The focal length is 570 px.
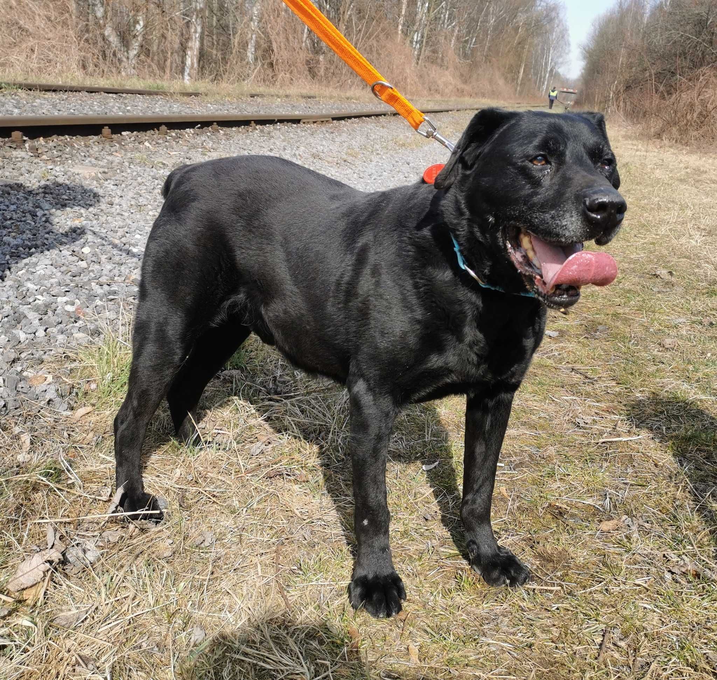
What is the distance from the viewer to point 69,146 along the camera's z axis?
21.3 feet

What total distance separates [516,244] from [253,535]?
1.67 meters

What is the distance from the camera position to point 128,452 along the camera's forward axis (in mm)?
2639

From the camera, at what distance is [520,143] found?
2076 mm

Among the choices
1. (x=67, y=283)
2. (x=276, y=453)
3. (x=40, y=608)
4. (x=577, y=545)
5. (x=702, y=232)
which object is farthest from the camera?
(x=702, y=232)

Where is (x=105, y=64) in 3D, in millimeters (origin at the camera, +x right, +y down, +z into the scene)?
(-6649, -7243, 15039)

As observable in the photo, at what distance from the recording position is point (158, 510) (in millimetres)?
2561

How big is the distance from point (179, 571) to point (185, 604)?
7.0 inches

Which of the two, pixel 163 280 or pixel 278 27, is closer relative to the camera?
pixel 163 280

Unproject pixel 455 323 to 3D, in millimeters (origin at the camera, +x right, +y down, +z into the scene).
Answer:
(356, -61, 2105)

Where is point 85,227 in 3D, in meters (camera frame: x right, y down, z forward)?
(-2.24, -0.93, 4.70)

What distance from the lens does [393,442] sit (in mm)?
3277

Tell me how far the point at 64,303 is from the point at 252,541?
83.4 inches

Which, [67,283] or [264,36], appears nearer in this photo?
[67,283]

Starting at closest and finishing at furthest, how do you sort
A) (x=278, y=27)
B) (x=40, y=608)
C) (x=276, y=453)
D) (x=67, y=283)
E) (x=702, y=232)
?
(x=40, y=608)
(x=276, y=453)
(x=67, y=283)
(x=702, y=232)
(x=278, y=27)

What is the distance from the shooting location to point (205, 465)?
116 inches

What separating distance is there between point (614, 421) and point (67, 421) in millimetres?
3110

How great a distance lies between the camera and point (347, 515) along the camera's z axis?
107 inches

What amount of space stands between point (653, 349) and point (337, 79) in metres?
19.9

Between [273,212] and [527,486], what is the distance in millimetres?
1866

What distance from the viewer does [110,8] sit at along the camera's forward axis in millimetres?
14797

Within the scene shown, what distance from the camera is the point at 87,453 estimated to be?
2.79 meters
